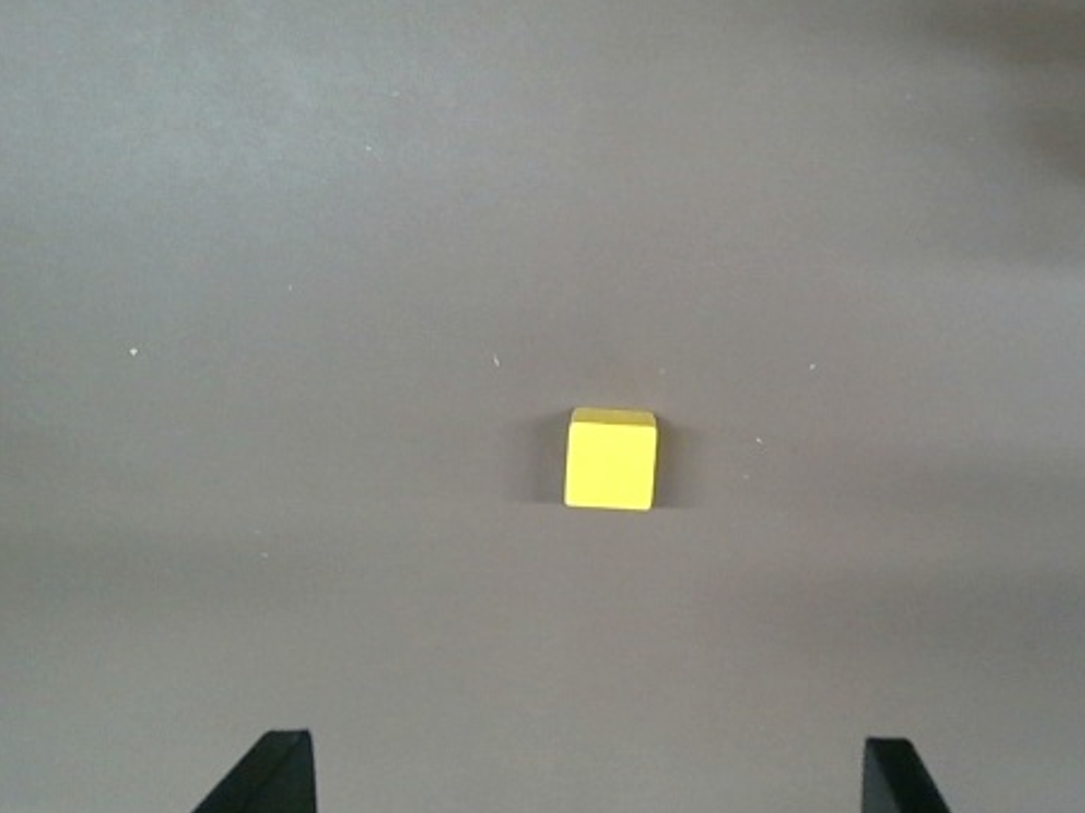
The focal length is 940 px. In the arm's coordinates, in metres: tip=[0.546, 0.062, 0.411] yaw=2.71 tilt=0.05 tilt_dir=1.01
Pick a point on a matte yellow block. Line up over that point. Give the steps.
Matte yellow block: pixel (613, 442)
Where the gripper would land: (638, 416)
Gap right in the image ≈ -0.014 m
Gap up in the image ≈ -0.012 m
Image right, in the arm's axes = (cos(yaw), sin(yaw)) = (cos(2.71), sin(2.71)) = (-0.908, 0.418)
Image up, in the arm's axes = (-sin(yaw), cos(yaw)) = (-0.418, -0.908)
Move = gap right × image right + gap up × image up = -0.014 × (-0.908, 0.418) + (-0.012) × (-0.418, -0.908) = (0.018, 0.005) m
New position = tip + move = (0.546, 0.062) + (0.018, 0.005) = (0.564, 0.067) m
Distance to move = √(0.018² + 0.005²) = 0.019 m
Lined up to begin with (within 0.02 m)? 0.019 < 0.02, so yes
